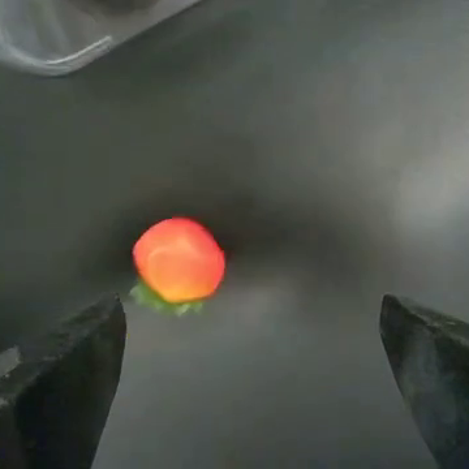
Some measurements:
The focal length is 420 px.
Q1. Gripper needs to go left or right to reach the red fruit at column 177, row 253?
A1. Left, I think.

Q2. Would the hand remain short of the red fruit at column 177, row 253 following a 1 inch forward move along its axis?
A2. yes

